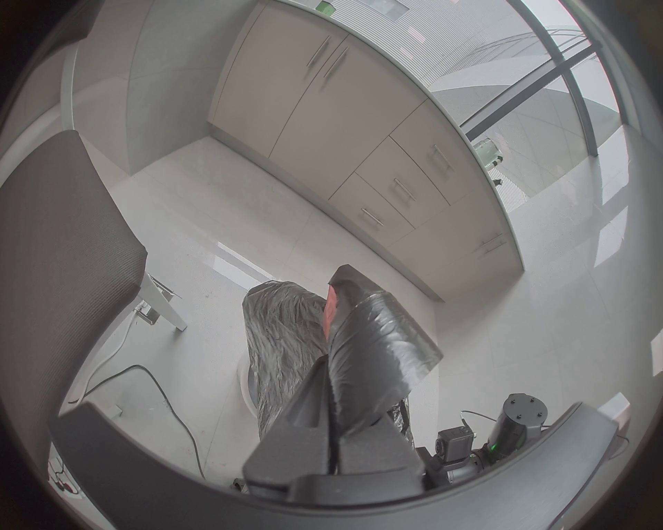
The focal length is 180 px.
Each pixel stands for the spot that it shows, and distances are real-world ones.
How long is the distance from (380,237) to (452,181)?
482mm

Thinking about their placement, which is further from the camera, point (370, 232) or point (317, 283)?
point (370, 232)

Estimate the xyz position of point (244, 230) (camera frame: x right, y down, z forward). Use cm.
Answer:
(-35.3, -14.0, 68.0)

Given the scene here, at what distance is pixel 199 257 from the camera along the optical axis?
0.529 meters

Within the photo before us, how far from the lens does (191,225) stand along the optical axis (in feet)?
1.802

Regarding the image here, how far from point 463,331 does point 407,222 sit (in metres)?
0.916

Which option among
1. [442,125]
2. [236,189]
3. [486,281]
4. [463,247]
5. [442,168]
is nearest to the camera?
[442,125]

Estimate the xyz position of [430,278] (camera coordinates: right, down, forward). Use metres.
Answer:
(0.704, 0.099, 1.161)

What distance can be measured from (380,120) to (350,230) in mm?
628

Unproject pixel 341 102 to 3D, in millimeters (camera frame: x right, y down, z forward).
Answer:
(41, -635, 546)

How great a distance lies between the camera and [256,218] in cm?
74.1

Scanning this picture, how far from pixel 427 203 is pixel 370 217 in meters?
0.299

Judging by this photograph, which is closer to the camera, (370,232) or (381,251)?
(370,232)

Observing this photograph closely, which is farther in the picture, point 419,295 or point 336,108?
point 419,295

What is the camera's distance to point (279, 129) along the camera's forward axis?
0.671 meters

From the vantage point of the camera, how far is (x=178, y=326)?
1.109 feet

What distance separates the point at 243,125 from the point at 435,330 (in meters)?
1.839

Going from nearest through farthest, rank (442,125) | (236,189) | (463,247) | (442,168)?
1. (442,125)
2. (442,168)
3. (236,189)
4. (463,247)

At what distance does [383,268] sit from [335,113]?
3.003 feet

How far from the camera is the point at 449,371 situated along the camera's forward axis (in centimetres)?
98.4

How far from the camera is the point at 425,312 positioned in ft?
4.187

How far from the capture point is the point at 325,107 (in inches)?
22.54

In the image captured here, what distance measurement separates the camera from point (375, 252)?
1178 millimetres
